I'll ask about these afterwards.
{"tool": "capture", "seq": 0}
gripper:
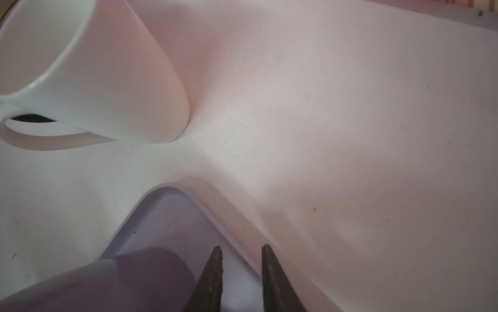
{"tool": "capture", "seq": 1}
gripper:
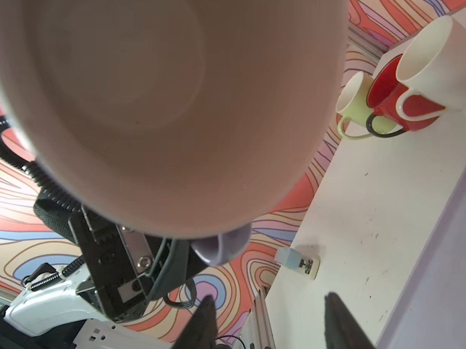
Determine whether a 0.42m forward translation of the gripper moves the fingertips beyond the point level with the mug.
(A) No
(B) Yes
B
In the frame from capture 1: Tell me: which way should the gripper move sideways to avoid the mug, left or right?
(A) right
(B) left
B
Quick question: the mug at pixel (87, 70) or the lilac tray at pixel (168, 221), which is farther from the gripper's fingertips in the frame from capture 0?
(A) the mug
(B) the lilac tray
A
